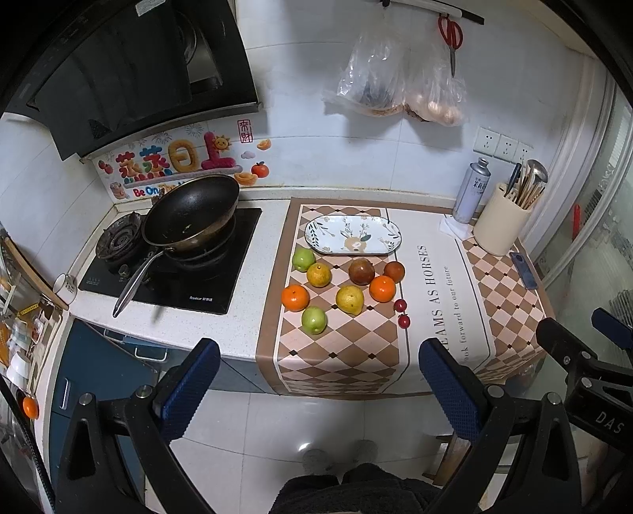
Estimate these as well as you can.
If only a small patch of counter is free, is the empty oval plate seen at column 351, row 235 the better one to put there rather than the green fruit seen at column 314, row 319? No
If the empty oval plate seen at column 351, row 235 were set centered on the green fruit seen at column 314, row 319, would some of the green fruit seen at column 314, row 319 still show around it when seen from above? No
